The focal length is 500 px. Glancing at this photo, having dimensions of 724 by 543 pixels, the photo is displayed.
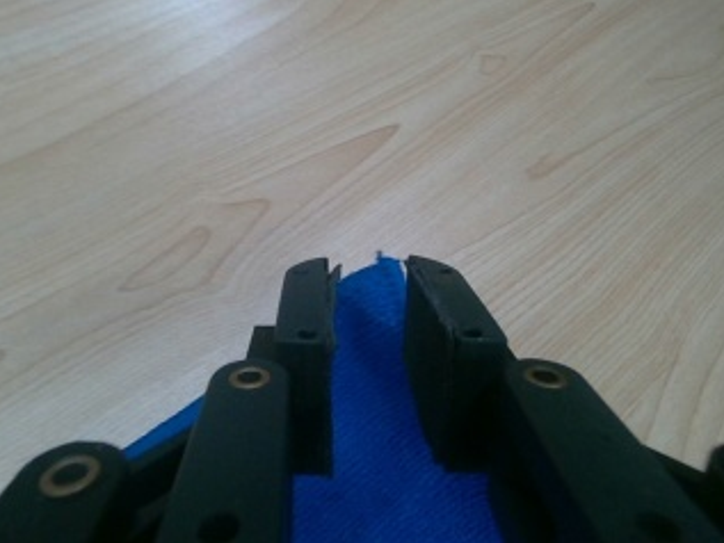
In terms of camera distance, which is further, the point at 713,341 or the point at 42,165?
the point at 713,341

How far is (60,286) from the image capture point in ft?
0.494

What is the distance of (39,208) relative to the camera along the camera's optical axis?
0.523 feet

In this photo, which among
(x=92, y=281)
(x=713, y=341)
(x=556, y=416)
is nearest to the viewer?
(x=556, y=416)

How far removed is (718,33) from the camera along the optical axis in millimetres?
326

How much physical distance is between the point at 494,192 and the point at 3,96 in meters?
0.198

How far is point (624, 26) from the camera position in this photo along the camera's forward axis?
0.303 meters

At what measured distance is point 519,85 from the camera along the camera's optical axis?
25.4cm

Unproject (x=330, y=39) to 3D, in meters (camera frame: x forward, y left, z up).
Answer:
(0.233, 0.015, 0.109)

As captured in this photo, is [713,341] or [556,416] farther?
[713,341]

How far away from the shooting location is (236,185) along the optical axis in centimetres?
18.5

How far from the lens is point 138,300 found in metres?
0.156

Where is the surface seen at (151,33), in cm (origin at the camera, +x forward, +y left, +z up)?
(20.5, 9.1, 10.3)

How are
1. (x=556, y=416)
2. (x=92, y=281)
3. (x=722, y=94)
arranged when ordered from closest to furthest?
(x=556, y=416), (x=92, y=281), (x=722, y=94)

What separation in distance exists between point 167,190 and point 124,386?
0.072 metres

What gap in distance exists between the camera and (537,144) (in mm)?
239

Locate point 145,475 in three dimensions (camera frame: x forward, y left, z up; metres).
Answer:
(0.061, 0.028, -0.026)

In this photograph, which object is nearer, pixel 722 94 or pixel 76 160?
pixel 76 160

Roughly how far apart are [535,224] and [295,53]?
130mm

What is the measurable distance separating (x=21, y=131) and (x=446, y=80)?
18.4cm

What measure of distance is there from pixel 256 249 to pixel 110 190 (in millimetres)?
56

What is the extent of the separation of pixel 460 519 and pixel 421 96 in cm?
17.6

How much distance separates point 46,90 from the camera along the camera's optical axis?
179mm
